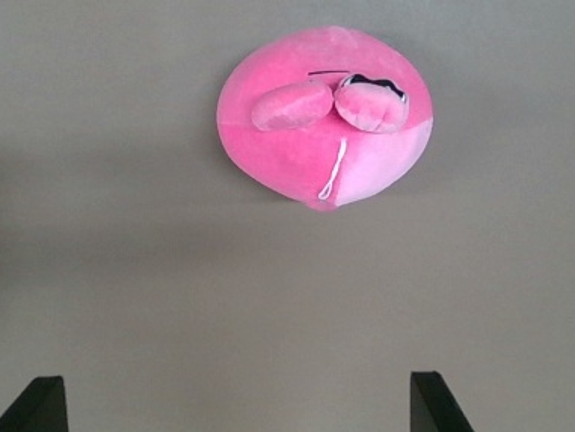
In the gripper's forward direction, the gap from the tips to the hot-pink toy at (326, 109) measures 26.6 cm.
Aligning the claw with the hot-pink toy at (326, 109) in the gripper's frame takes 4.8 cm to the right and 7.4 cm up.
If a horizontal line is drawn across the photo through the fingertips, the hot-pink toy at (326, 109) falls above it.
